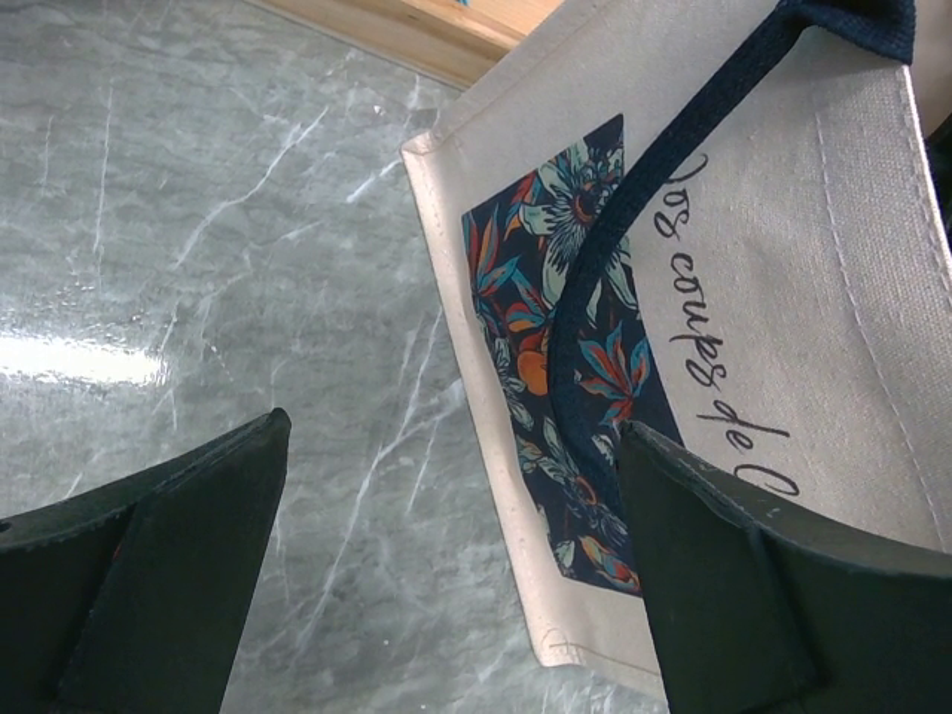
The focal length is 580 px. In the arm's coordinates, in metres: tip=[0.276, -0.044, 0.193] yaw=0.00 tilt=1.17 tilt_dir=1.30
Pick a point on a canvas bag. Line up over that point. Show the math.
Canvas bag: pixel (833, 298)
Where the gripper would land: (278, 455)
Offset right in the image ~ 0.095 m
Offset up in the image ~ 0.039 m
Image right, in the arm's axes = (cos(yaw), sin(yaw)) = (cos(0.00), sin(0.00)) = (1.000, 0.000)
Image up, in the arm's axes = (-sin(yaw), cos(yaw)) = (0.000, 1.000)
Move = offset right * image right + offset up * image up = 0.095 * (1.000, 0.000) + 0.039 * (0.000, 1.000) = (0.095, 0.039) m
Target = tip + move = (0.276, -0.044) + (0.095, 0.039) = (0.371, -0.005) m
Distance to move = sqrt(0.095**2 + 0.039**2) = 0.103 m
Lined up before the move (within 0.02 m)? 0.103 >= 0.02, so no
